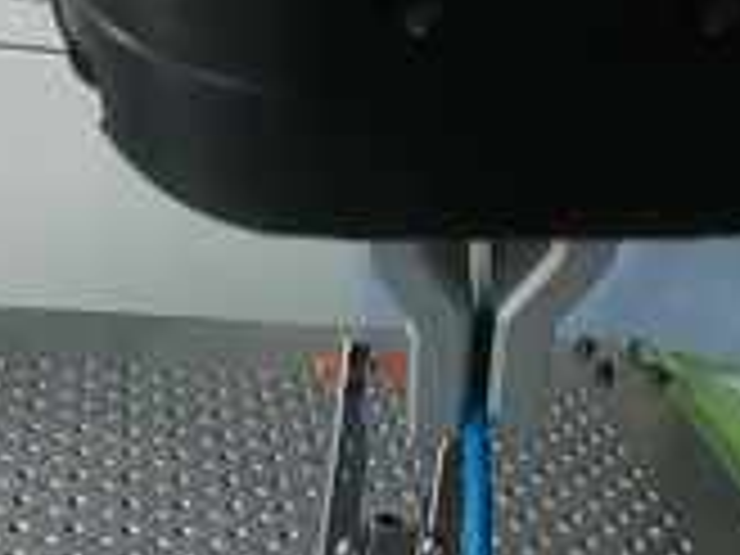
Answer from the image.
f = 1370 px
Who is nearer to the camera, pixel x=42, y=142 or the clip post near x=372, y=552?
I'd say the clip post near x=372, y=552.

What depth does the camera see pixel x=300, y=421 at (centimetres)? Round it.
60 centimetres, roughly.

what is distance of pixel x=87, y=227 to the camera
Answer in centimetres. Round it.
Somewhere near 114 centimetres.

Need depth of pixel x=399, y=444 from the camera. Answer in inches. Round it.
The camera is 24 inches from pixel x=399, y=444.

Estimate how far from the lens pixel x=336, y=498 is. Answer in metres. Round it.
About 0.28 metres from the camera.

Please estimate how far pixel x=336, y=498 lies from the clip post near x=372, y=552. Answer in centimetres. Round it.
Somewhere around 2 centimetres.

